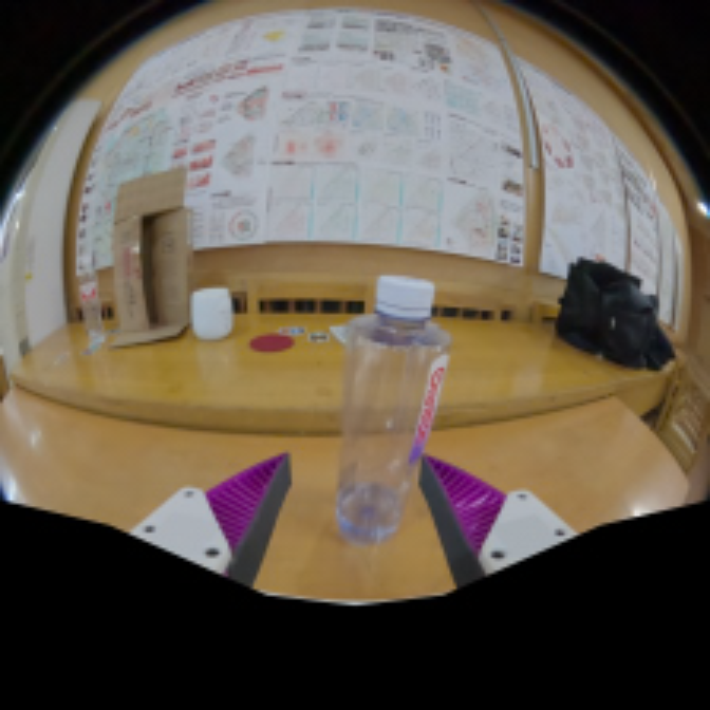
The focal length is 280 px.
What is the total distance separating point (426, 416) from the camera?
160 mm

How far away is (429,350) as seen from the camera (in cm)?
14.2

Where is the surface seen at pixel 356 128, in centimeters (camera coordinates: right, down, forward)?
(0.4, -63.7, 58.6)

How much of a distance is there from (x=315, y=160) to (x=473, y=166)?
19.04 inches

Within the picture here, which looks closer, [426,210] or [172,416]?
[172,416]

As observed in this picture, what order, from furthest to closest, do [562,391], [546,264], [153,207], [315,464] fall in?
1. [546,264]
2. [153,207]
3. [562,391]
4. [315,464]

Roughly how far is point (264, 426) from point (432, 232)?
0.685 m

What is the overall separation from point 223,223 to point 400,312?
2.364 ft

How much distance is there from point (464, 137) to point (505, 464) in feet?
2.927

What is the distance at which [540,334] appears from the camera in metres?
0.737

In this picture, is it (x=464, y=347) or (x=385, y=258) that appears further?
(x=385, y=258)

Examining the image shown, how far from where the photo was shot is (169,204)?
462 millimetres

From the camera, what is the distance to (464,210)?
713mm

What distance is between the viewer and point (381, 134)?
600mm

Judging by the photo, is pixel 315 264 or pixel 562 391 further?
pixel 315 264

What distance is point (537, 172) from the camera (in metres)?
0.670

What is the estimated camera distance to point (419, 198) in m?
0.687

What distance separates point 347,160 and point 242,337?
21.56 inches

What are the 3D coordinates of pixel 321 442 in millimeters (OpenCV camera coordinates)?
(-45, 117, 354)

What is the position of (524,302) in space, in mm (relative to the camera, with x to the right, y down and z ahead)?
(620, -188, 868)

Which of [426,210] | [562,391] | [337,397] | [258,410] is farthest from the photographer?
[426,210]

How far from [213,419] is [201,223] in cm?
60.1

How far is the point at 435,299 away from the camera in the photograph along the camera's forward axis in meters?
0.811
